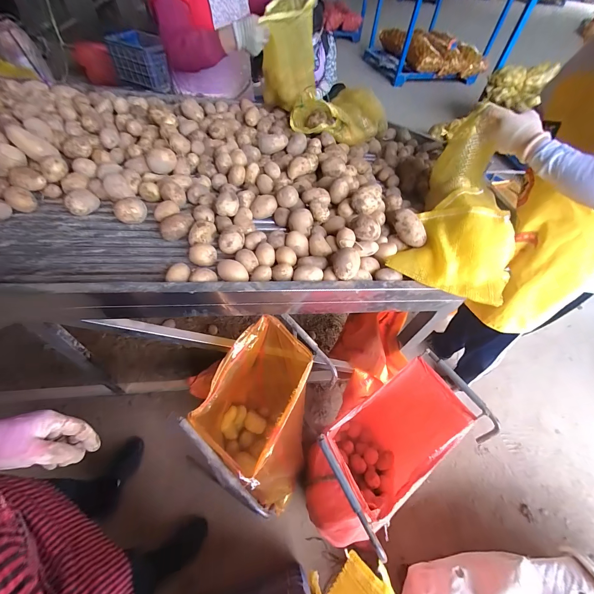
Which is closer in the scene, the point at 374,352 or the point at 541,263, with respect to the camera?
the point at 541,263

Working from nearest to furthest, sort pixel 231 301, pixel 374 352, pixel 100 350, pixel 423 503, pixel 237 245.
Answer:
pixel 231 301, pixel 237 245, pixel 374 352, pixel 423 503, pixel 100 350

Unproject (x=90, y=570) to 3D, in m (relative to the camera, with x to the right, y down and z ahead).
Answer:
(-0.365, 0.485, 0.496)

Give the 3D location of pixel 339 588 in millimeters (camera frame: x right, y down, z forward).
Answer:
(91, 630, 604)

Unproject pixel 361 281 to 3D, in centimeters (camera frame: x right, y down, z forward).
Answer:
(15.2, -3.7, 65.5)

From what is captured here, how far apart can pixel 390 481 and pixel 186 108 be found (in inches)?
56.52

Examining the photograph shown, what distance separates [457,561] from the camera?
921 millimetres

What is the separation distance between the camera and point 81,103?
993 mm

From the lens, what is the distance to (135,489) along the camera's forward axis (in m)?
1.096

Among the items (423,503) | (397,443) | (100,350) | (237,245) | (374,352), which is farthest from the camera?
(100,350)

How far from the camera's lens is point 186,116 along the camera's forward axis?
3.310ft

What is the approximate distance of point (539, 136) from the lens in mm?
601

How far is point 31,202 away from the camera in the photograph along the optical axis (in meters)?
0.719

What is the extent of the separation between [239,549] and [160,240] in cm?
109.0

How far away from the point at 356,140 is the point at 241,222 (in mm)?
602

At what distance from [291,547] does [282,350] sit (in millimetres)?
754

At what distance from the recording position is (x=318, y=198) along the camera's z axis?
779mm

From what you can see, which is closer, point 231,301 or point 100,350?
point 231,301

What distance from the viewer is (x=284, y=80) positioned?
1.025 metres

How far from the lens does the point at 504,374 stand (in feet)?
4.839

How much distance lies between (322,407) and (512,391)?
38.84 inches

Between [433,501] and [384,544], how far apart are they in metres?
0.284

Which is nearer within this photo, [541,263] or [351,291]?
[351,291]
